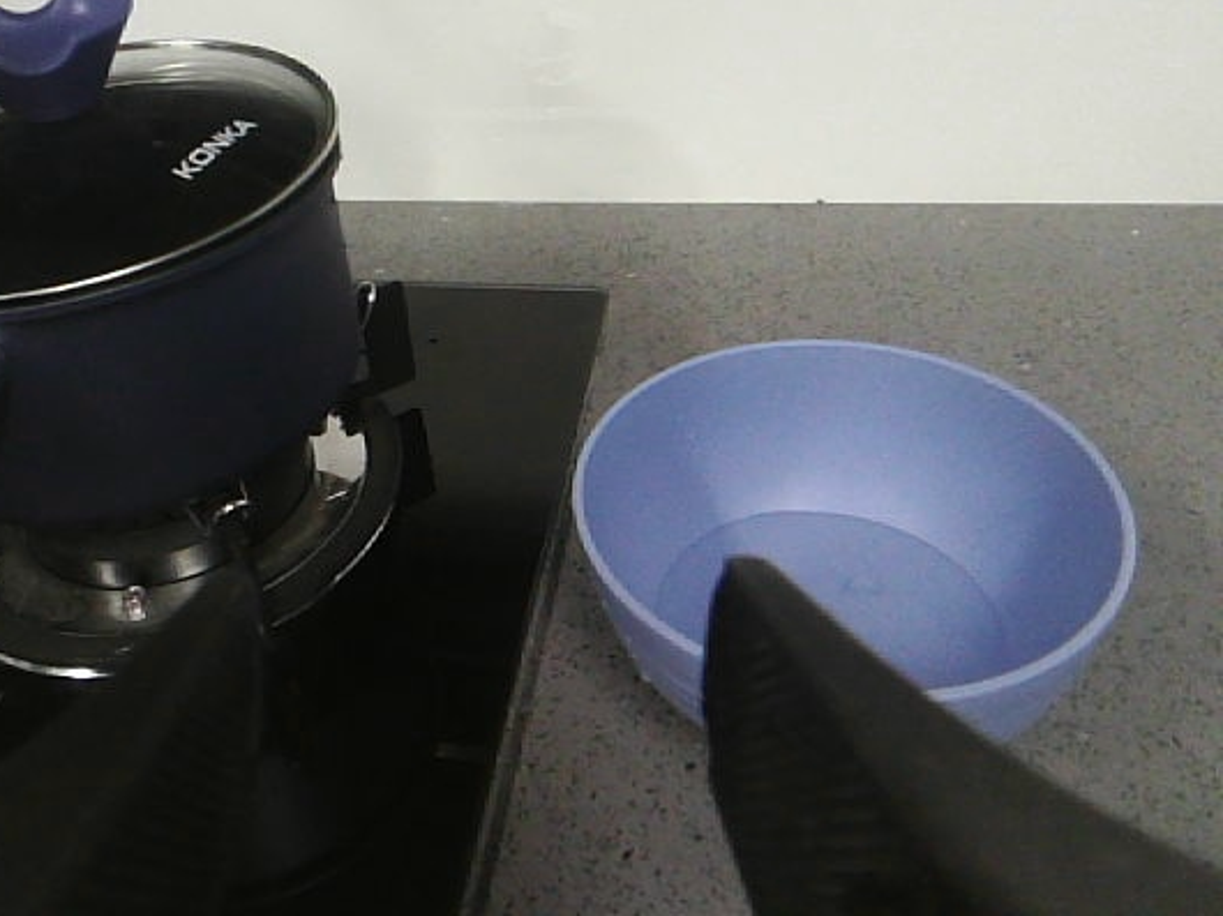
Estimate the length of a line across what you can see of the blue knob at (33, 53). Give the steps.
Physical span ≈ 3.6 cm
Edge pixels: (25, 12), (48, 120)
Span in pixels = sqrt((48 - 25)^2 + (120 - 12)^2) = 110 px
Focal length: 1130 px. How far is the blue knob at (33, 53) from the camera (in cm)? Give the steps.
Distance = focal length * physical span / span in pixels = 1130 * 3.6 / 110 = 37.0 cm
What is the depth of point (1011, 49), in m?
0.56
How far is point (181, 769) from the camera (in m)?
0.09
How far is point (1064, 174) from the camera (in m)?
0.59
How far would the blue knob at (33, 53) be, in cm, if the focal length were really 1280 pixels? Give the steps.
Distance = focal length * physical span / span in pixels = 1280 * 3.6 / 110 = 41.9 cm
